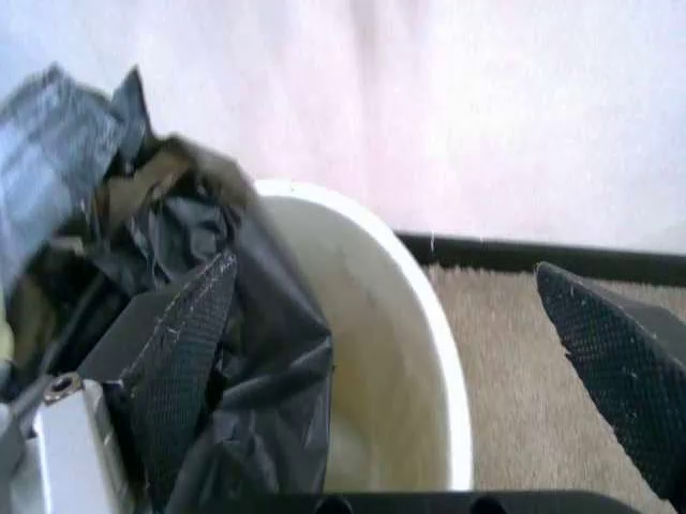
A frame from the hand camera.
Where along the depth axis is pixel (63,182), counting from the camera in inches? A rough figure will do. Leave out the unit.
7
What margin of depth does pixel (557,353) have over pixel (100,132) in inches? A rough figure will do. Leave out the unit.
13
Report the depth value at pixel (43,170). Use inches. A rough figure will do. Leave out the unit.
7
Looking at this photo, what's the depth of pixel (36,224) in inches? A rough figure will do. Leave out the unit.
7
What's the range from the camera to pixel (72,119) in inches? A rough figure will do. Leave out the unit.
7
